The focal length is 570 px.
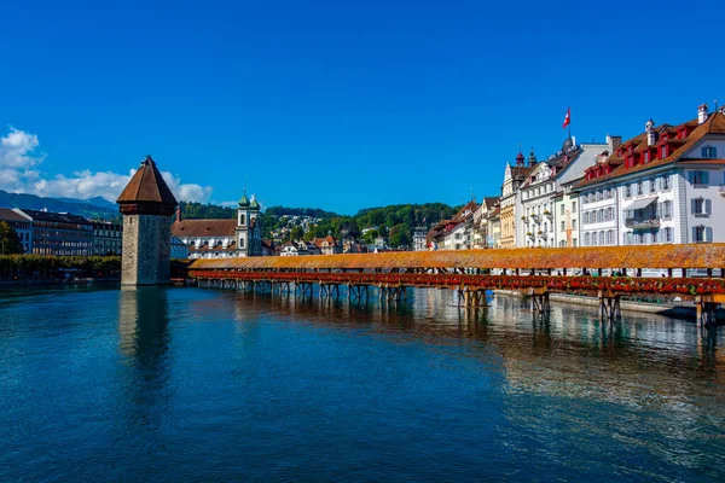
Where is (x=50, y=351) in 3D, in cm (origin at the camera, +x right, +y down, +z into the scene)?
(-1411, 499, 2588)

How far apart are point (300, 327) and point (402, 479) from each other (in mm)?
23240

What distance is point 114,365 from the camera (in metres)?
22.9

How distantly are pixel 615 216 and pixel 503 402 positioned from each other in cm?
3386

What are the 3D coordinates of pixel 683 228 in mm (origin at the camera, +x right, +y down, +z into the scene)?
(21507, -851, 38406)

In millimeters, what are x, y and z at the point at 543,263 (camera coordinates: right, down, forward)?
(12100, 1497, 38375)

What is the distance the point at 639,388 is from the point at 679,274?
78.8ft

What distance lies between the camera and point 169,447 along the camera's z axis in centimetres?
1369

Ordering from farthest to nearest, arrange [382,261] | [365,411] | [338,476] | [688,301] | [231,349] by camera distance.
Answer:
[382,261] > [688,301] > [231,349] > [365,411] > [338,476]

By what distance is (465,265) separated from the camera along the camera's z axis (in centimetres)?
4466

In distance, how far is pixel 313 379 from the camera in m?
20.2

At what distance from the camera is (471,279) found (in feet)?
133

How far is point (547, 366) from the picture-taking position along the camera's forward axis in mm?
21812

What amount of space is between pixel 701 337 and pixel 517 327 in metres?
9.11

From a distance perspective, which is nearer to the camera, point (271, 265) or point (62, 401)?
point (62, 401)

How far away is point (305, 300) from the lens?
58.8 metres

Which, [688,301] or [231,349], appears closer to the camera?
[231,349]

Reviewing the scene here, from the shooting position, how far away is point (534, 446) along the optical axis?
13516 mm

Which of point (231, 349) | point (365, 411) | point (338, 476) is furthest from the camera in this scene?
point (231, 349)

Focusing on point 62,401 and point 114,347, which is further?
point 114,347

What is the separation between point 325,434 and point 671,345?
60.4 ft

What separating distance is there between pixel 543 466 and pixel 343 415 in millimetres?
5656

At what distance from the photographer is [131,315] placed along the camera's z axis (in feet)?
139
